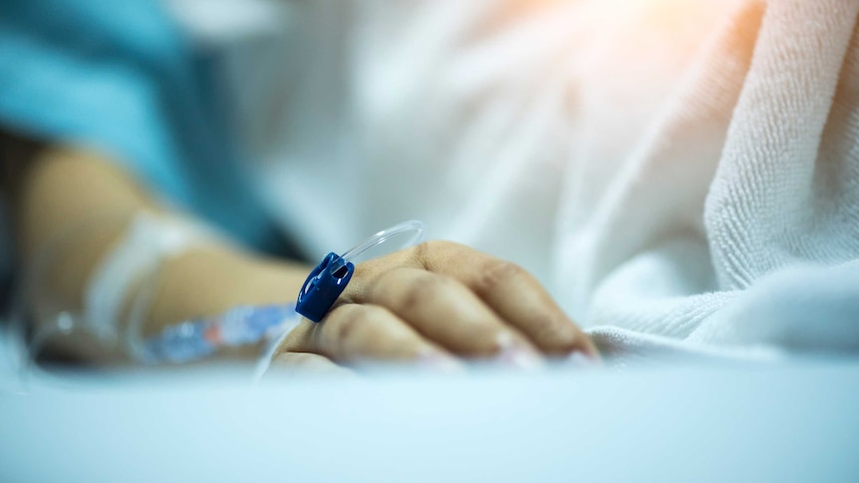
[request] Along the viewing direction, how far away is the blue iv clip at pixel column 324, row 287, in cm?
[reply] 35
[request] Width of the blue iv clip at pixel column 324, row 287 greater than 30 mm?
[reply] No
